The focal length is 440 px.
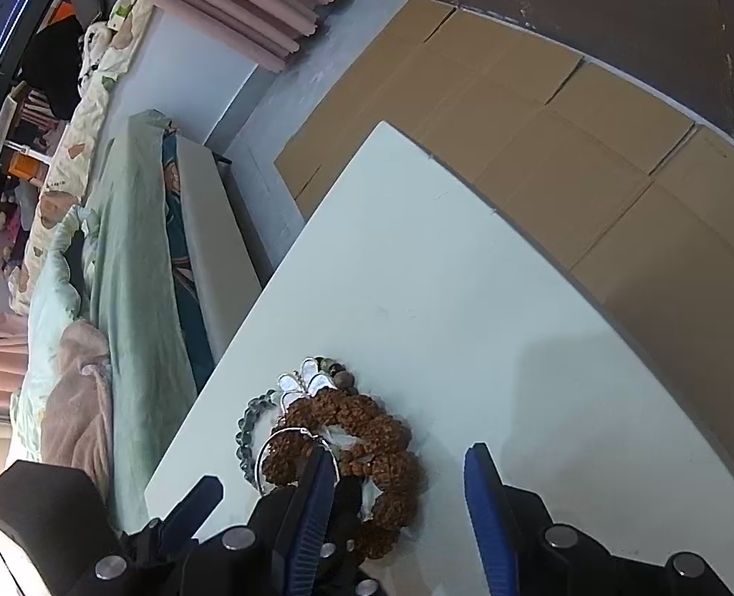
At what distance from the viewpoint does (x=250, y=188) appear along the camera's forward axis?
55.45 inches

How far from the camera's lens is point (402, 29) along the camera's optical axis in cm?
107.2

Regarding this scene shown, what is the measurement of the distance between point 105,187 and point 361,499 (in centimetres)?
132.2

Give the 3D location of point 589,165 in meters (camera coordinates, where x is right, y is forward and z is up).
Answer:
(0.346, 0.613, 0.218)

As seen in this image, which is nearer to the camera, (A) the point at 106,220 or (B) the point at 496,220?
(B) the point at 496,220

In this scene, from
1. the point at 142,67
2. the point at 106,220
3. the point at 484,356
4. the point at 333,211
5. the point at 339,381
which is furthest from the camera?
the point at 142,67

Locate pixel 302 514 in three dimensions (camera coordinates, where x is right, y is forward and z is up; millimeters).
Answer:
(-15, 89, -47)

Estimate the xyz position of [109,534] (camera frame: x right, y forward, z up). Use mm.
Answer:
(-71, 91, -61)

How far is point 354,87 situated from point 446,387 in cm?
114.9

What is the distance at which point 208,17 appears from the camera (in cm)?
115.2

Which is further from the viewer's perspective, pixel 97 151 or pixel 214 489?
pixel 97 151

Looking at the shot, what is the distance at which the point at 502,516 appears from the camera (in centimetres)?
7.8

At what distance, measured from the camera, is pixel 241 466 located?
27.3 centimetres

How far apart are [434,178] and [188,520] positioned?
0.22 m

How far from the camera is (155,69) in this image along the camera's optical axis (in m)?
1.33

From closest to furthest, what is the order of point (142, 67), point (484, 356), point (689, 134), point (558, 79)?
point (484, 356)
point (689, 134)
point (558, 79)
point (142, 67)

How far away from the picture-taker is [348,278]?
0.25 m

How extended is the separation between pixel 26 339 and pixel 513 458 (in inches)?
88.73

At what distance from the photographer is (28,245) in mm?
1543

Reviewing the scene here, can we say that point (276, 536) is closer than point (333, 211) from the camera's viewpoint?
Yes

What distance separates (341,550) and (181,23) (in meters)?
1.70

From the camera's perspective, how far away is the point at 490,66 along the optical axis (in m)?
0.81
